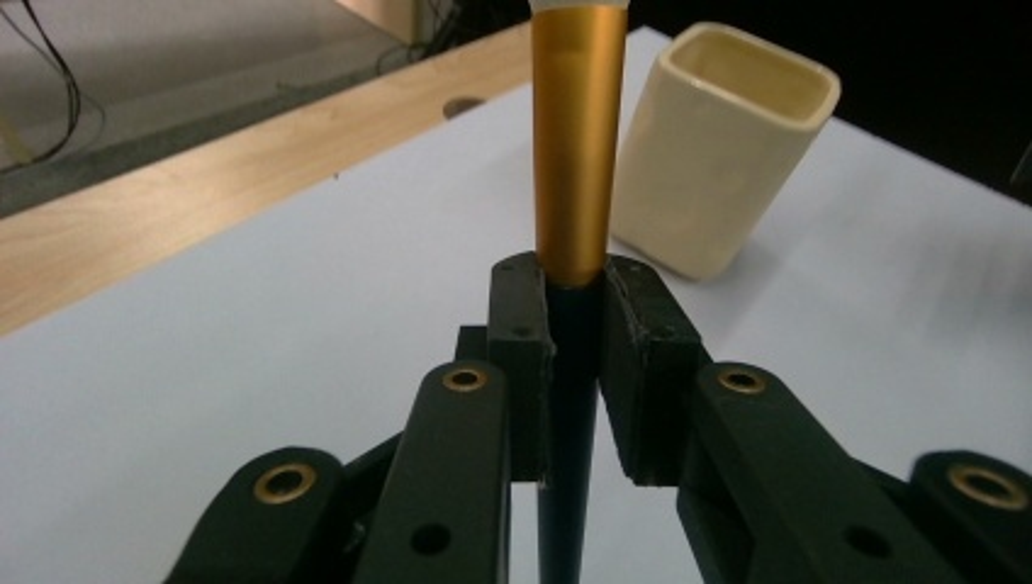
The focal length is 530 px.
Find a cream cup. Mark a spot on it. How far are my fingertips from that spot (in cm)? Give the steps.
Where the fingertips would meet: at (563, 301), depth ≈ 11.2 cm
Cream cup: at (724, 147), depth ≈ 25.1 cm
Ahead = object depth - fingertip depth = 25.1 - 11.2 = 13.9 cm
Right of the fingertips ≈ 8.9 cm
Down from the fingertips ≈ -7.1 cm
Total distance = √(ahead² + right² + down²) = √(13.9² + 8.9² + (-7.1)²) = 18.0 cm
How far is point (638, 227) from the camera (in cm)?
30.8
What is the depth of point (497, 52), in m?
0.512
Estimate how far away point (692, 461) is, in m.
0.075
